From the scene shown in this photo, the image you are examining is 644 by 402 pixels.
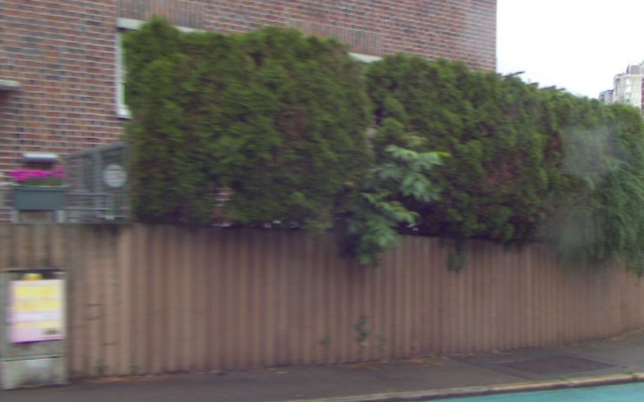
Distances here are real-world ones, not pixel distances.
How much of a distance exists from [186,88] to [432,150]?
3318 millimetres

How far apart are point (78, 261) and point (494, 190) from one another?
5564 mm

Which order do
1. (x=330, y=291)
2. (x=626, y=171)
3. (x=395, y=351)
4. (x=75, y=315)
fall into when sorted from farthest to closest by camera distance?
(x=626, y=171), (x=395, y=351), (x=330, y=291), (x=75, y=315)

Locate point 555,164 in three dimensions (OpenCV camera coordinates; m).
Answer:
(3.45, -0.53, 11.73)

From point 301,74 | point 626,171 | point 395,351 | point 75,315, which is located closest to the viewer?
point 75,315

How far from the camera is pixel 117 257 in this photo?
8519 mm

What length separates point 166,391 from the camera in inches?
335

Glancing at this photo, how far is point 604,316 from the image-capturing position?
563 inches

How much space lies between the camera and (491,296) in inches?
461

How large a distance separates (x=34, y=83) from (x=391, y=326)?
220 inches

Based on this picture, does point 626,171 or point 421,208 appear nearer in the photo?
point 421,208

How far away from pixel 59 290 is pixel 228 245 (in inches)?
79.3

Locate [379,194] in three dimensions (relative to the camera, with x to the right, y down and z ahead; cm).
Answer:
(71, -7, 961)

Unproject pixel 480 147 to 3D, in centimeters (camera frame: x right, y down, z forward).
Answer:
(209, -68, 1049)

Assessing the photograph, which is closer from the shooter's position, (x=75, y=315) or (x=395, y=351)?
(x=75, y=315)

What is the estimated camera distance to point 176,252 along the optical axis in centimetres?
888

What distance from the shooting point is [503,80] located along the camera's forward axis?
10953 millimetres

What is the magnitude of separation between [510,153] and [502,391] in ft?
10.9

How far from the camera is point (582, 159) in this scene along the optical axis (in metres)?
12.1

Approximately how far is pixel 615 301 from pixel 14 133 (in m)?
11.0

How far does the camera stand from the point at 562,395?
349 inches

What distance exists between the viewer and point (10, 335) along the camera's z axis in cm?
762

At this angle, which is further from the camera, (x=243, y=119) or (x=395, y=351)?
(x=395, y=351)
